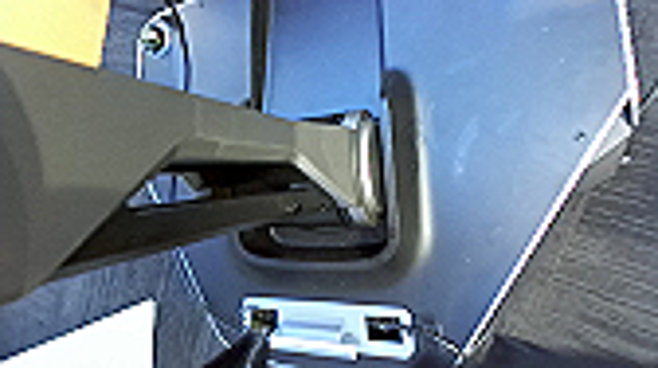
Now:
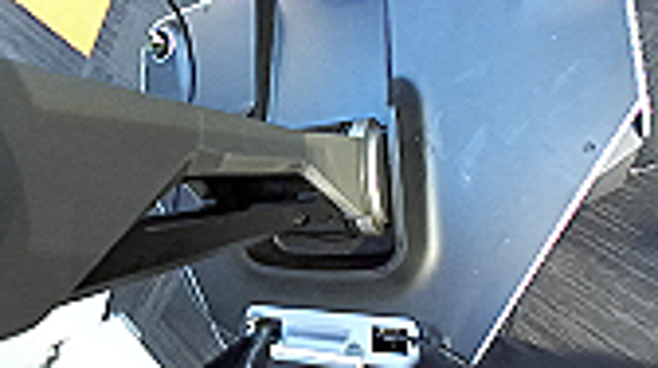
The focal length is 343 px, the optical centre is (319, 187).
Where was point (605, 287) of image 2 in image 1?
[650, 272]
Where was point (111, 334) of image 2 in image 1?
out of view
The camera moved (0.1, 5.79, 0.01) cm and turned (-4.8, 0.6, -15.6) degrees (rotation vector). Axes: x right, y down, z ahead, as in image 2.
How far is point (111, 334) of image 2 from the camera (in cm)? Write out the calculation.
Same point in image 1: out of view, so can't triangulate
Estimated depth ~ 94.1 cm
